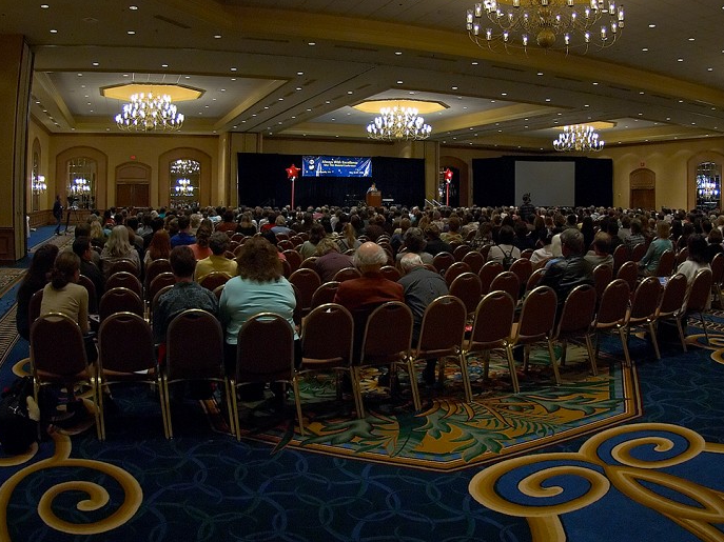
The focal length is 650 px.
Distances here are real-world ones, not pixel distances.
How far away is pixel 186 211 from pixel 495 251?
958cm

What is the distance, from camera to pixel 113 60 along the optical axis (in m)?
14.7

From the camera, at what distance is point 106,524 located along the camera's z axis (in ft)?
9.89

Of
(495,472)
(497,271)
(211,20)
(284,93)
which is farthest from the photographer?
(284,93)

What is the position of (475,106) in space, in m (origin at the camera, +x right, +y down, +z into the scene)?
(4.56, -6.58, 25.28)

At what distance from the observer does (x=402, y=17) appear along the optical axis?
12.4 meters

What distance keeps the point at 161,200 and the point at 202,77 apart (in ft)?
40.9

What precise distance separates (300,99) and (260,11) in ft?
26.5

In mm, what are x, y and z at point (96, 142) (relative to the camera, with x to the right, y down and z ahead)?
(-11684, -5768, 29046)

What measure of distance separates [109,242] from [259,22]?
20.5ft

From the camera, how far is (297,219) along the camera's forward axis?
16366 millimetres

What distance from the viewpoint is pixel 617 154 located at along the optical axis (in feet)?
114

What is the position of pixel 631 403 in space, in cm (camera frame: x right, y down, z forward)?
(185, 89, 450)

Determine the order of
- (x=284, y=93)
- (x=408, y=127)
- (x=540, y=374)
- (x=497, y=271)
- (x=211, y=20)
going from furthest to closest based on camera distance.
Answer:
(x=408, y=127) > (x=284, y=93) > (x=211, y=20) > (x=497, y=271) > (x=540, y=374)

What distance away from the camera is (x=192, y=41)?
12635 millimetres

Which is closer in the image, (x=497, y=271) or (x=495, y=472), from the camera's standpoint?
(x=495, y=472)

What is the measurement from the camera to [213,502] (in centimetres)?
321

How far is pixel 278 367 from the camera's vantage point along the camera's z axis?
165 inches

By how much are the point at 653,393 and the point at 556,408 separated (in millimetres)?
815

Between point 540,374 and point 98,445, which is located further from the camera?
point 540,374

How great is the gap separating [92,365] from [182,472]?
1252 millimetres

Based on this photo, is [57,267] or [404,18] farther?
[404,18]

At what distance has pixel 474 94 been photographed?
18475 mm
